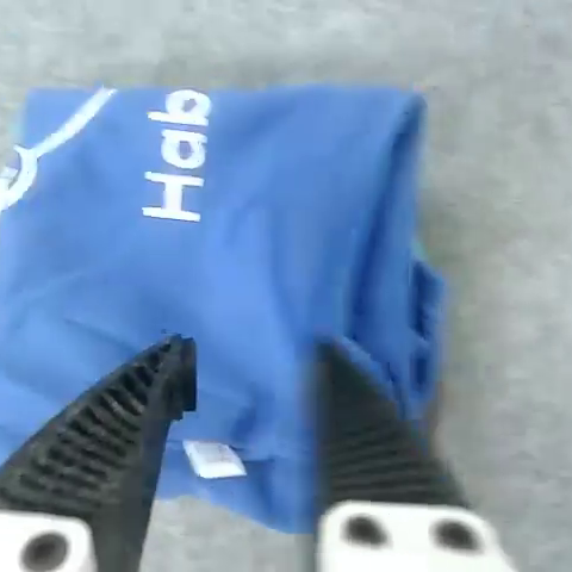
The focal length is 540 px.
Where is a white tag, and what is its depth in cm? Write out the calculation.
Location: (215, 459)
Endpoints: (190, 459), (241, 459)
Apparent size = 241 - 190 = 51 px
Physical size: about 1.8 cm
Depth = focal length * physical size / apparent size = 540 * 1.8 / 51 = 19.1 cm
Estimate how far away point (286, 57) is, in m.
0.256
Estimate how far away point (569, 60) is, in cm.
26.1
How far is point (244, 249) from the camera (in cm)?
19.4
